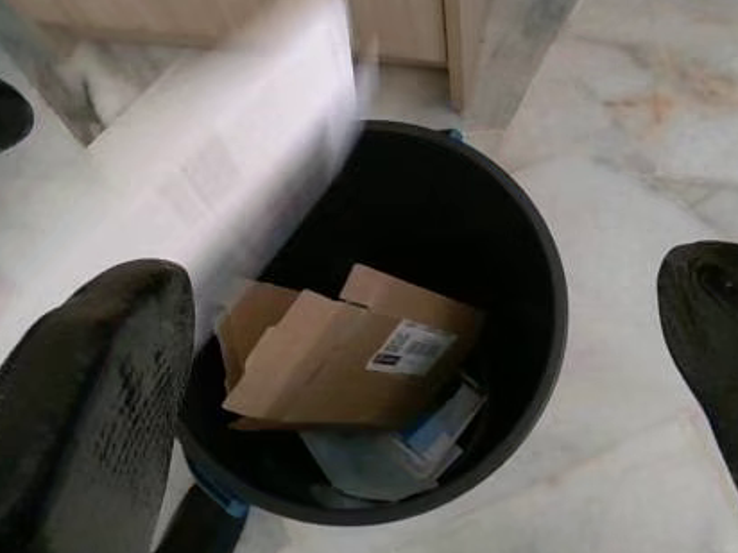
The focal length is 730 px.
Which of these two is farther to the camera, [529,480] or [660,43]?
[660,43]

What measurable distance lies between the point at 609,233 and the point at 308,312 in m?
0.409

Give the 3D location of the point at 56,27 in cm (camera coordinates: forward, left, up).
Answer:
(98.0, 42.9, 34.1)

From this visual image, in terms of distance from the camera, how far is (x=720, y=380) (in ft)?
0.292

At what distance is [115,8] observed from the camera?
0.898 metres

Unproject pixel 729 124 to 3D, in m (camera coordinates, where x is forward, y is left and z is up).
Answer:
(0.791, -0.390, 0.165)

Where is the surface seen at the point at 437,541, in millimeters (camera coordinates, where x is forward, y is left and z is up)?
(705, -65, -252)

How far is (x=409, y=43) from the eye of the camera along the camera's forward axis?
0.865m

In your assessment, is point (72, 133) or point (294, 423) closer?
point (294, 423)

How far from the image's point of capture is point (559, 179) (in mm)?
801

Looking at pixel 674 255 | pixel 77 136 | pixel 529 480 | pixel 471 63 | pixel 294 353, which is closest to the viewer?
pixel 674 255

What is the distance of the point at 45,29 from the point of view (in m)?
0.984

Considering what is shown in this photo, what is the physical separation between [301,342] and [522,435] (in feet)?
0.527

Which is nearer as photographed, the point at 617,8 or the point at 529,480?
the point at 529,480

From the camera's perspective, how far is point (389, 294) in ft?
1.801

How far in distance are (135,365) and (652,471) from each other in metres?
0.700

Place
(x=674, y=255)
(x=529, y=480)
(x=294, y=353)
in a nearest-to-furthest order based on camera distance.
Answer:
(x=674, y=255)
(x=294, y=353)
(x=529, y=480)

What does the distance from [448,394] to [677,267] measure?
653 mm

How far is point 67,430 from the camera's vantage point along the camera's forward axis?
0.061 metres

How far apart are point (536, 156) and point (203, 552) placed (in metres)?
0.536

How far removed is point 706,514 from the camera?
673mm

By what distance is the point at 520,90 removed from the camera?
837mm

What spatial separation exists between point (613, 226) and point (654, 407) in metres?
0.191
